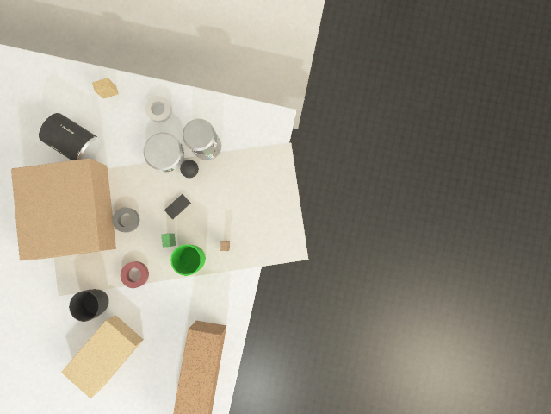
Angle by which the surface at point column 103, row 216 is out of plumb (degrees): 0
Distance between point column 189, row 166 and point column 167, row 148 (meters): 0.07
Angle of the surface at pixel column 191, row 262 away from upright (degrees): 90
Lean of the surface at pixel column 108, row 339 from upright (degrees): 90
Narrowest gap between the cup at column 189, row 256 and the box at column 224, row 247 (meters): 0.04
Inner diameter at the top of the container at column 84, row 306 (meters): 0.06
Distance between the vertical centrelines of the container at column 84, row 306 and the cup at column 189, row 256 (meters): 0.23
